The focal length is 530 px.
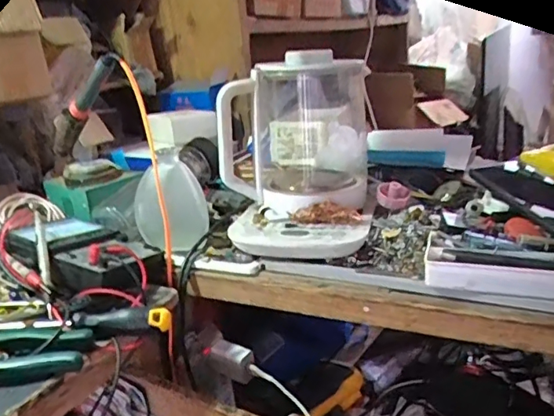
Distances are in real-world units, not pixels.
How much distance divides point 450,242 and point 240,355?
29.5cm

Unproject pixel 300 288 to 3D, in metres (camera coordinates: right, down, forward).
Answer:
(0.025, 0.087, 0.576)

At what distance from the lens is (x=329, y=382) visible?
0.949m

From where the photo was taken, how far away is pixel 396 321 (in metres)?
0.537

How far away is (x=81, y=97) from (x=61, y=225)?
16.7 centimetres

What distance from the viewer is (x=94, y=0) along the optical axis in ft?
3.755

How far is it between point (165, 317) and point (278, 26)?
910 millimetres

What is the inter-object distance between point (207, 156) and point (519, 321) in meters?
0.474

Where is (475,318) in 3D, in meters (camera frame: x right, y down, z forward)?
(0.186, 0.103, 0.499)

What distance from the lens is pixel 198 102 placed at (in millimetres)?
1056

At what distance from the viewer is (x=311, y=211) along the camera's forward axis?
0.631m

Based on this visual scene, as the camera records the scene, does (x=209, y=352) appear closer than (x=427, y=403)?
Yes

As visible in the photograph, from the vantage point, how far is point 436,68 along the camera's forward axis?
1902mm

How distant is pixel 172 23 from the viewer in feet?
3.735

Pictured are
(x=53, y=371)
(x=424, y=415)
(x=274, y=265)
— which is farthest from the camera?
(x=424, y=415)

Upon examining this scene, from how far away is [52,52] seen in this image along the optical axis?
37.42 inches

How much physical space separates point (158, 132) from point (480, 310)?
1.912 feet

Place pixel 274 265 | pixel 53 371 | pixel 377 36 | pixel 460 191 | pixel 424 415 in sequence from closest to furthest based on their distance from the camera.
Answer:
pixel 53 371, pixel 274 265, pixel 460 191, pixel 424 415, pixel 377 36

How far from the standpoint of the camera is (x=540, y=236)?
0.545 meters

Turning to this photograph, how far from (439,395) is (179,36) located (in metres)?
0.867

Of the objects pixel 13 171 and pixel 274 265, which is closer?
pixel 274 265

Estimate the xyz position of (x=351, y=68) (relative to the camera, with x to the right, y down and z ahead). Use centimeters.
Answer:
(8.9, -16.7, 63.8)

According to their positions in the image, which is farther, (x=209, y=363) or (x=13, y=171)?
(x=13, y=171)
